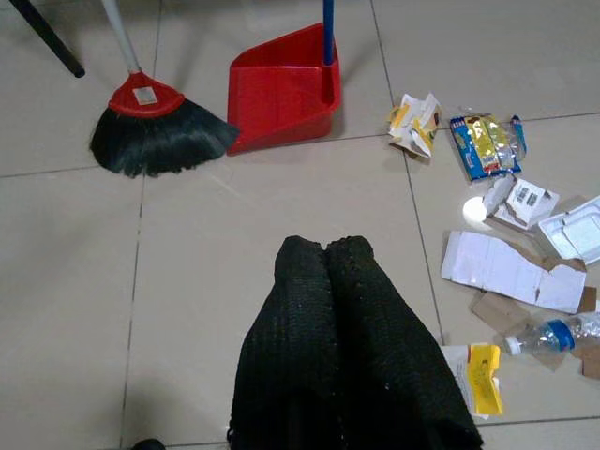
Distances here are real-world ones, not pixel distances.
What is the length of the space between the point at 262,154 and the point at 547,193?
0.562 m

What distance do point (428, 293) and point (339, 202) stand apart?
0.779ft

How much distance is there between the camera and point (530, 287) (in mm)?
645

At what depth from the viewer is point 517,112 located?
0.791m

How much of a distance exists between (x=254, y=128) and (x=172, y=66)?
0.296 m

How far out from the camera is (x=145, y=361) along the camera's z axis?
679 millimetres

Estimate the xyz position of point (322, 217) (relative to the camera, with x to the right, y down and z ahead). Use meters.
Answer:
(0.046, -0.005, 0.738)

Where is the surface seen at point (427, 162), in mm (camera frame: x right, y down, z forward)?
(260, -117, 757)

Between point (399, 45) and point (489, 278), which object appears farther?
point (399, 45)

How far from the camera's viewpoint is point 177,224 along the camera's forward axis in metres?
0.762

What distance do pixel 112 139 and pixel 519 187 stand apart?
828mm

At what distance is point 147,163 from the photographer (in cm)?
80.3

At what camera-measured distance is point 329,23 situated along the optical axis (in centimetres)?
65.0

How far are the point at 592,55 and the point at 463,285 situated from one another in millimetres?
625

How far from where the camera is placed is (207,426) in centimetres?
63.5

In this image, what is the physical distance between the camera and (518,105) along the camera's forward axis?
797mm

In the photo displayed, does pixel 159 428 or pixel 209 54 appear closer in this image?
pixel 159 428

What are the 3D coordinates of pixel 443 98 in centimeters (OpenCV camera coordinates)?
(31.7, -26.6, 81.8)

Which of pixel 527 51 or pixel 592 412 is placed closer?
pixel 592 412

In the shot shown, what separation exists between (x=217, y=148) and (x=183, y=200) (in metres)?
0.130

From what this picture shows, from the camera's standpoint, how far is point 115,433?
0.644 metres
